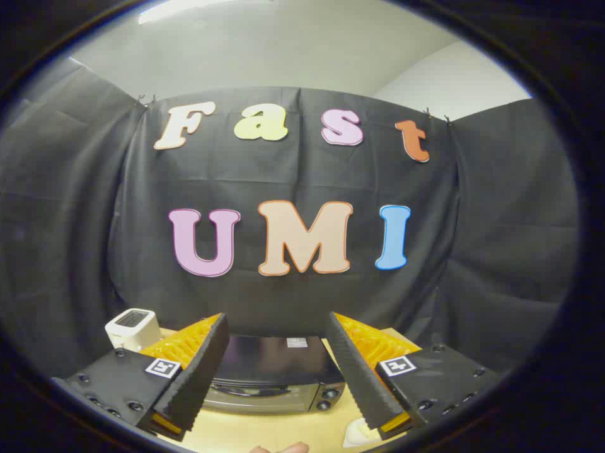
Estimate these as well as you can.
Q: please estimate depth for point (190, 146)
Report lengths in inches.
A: I'd estimate 28.5 inches.
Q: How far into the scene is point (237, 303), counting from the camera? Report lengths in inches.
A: Around 28.6 inches.
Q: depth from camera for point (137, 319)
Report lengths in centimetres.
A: The camera is 46.5 centimetres from point (137, 319).
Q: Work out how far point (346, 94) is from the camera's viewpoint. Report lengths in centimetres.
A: It's roughly 81.4 centimetres from the lens.
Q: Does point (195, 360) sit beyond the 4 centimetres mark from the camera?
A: yes
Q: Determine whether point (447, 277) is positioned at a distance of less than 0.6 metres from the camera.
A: no
